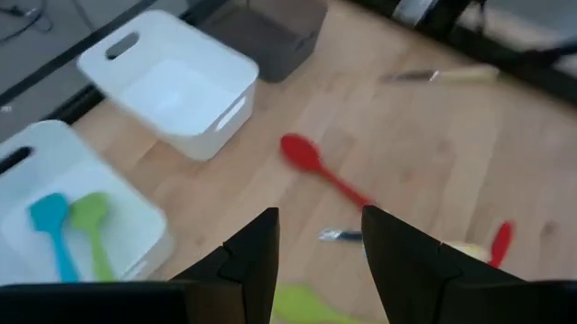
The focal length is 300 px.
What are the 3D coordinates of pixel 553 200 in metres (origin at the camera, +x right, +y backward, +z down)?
(0.378, -0.417, 0.055)

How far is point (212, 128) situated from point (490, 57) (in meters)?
0.50

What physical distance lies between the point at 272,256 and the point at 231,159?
0.33m

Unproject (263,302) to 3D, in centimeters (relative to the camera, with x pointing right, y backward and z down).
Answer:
(-0.7, -7.8, 3.7)

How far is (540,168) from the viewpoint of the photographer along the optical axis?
440 mm

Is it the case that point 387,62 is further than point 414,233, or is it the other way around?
point 387,62

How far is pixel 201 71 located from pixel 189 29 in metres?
0.07

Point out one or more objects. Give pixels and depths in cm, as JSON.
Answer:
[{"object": "green utensil", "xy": [92, 213], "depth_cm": 32.0}]

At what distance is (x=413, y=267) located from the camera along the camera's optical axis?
0.224ft

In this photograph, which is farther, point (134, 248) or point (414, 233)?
point (134, 248)

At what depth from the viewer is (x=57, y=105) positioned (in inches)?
16.39

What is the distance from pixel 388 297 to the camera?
0.274ft

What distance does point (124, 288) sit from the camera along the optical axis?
0.118ft

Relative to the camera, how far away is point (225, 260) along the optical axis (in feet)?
0.22

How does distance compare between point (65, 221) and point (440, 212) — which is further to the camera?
point (440, 212)

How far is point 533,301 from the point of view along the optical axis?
38 mm

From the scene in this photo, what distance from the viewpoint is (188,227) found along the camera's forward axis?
0.36m

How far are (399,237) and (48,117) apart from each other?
481mm
